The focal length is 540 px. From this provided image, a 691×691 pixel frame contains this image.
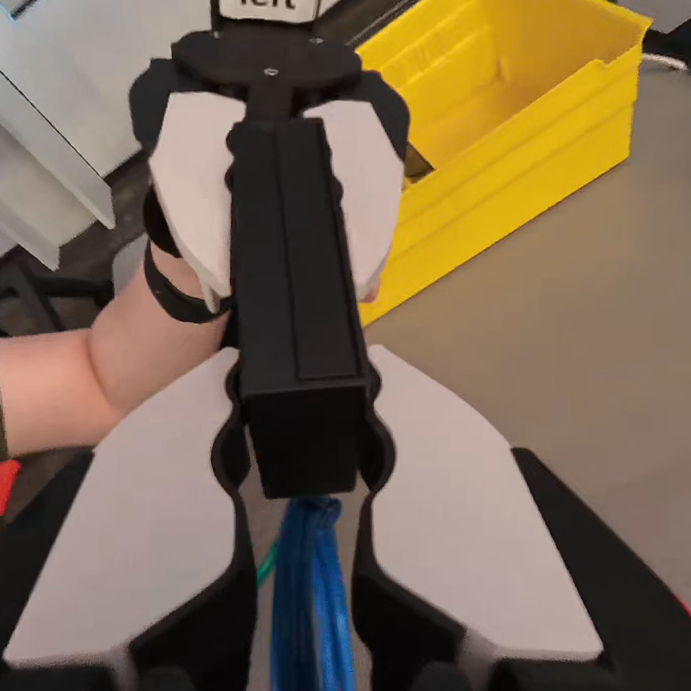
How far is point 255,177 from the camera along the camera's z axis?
0.426 feet

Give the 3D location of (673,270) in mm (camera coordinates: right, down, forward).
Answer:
(209, -45, 370)

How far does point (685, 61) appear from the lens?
47.2 cm

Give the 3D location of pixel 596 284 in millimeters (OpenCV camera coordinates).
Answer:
(169, -38, 388)

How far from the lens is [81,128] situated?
263.1 centimetres

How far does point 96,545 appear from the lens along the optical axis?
0.238 feet

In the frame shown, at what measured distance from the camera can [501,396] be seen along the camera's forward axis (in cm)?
37.0

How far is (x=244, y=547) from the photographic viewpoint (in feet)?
0.242

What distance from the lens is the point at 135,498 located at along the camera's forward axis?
0.265 feet

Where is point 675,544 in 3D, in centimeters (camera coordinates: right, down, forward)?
(16.6, 10.3, 28.1)

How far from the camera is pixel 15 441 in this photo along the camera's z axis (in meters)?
0.422

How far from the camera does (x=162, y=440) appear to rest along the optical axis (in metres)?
0.093
